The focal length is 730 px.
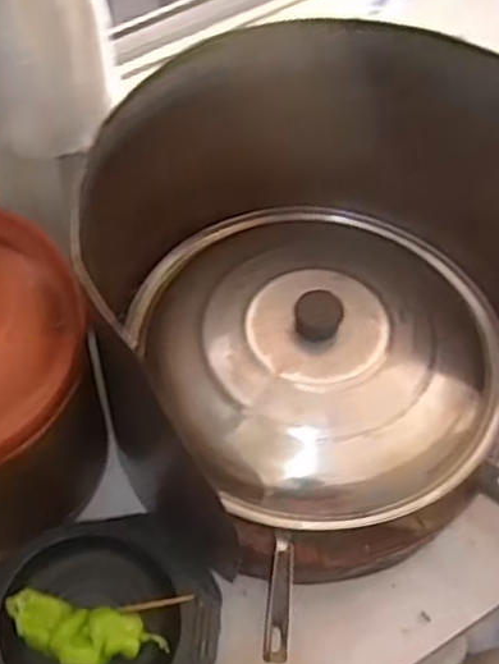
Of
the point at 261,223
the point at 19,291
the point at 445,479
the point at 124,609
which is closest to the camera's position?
the point at 19,291

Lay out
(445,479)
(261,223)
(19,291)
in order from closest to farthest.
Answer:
1. (19,291)
2. (445,479)
3. (261,223)

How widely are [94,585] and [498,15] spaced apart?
67.1cm

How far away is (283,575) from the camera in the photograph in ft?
1.939

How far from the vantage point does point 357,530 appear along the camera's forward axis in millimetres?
619

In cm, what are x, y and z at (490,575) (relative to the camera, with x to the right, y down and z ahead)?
(23.7, 24.0, 71.1)

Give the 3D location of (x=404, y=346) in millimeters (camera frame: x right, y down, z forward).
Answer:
(136, 18, 678)

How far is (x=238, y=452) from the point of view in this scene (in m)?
0.655

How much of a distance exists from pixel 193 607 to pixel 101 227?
45.9 cm

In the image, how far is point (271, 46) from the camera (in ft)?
2.598

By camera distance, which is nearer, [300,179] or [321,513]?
[321,513]

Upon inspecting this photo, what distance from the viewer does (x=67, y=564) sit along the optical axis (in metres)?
0.626

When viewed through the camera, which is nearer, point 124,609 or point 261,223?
point 124,609

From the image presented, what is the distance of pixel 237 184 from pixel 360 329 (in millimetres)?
260

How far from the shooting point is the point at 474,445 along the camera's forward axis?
0.667m

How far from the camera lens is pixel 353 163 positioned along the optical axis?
800 mm

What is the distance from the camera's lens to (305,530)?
612 millimetres

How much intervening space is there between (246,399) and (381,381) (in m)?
0.118

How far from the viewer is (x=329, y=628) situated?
0.644 m

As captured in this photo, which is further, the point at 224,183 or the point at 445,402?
the point at 224,183

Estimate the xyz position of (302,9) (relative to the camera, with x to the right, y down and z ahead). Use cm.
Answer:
(4.6, -29.8, 80.4)

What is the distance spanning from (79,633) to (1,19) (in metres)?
0.453

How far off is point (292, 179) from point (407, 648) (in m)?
0.496
